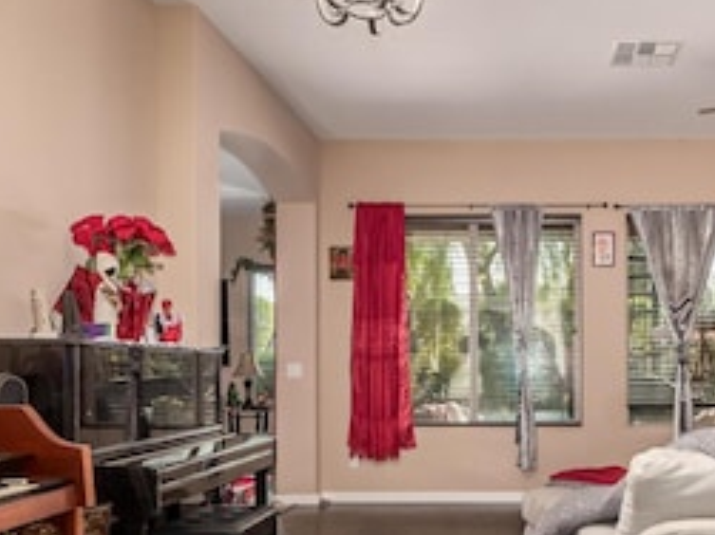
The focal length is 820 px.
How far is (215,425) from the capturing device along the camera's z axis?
395 centimetres

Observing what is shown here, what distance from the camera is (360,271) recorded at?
21.5 ft

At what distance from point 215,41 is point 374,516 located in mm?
3315

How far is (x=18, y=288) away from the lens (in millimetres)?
3275

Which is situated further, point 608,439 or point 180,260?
point 608,439

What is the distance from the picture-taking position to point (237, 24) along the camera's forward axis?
15.0 ft

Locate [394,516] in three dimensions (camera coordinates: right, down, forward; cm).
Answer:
(28, 181, 584)

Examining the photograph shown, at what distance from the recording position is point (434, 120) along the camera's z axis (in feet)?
20.2

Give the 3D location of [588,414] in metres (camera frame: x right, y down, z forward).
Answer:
(1.84, 1.16, 6.21)

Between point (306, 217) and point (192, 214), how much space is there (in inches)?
97.9

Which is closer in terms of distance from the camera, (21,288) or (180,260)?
(21,288)

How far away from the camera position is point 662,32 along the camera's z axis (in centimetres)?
433

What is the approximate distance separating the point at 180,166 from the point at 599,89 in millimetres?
2662

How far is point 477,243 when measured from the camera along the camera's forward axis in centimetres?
661

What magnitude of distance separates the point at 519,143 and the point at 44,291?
4125 mm

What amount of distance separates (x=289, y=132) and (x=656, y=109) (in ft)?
8.29

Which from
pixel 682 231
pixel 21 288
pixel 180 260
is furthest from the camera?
pixel 682 231

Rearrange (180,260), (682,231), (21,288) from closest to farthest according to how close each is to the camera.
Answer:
(21,288) < (180,260) < (682,231)

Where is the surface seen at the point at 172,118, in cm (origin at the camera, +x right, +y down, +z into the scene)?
(-85, -70, 437)

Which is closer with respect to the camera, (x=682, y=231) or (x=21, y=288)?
(x=21, y=288)

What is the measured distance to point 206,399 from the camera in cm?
386

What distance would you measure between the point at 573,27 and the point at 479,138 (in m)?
2.24

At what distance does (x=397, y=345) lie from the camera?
21.1ft
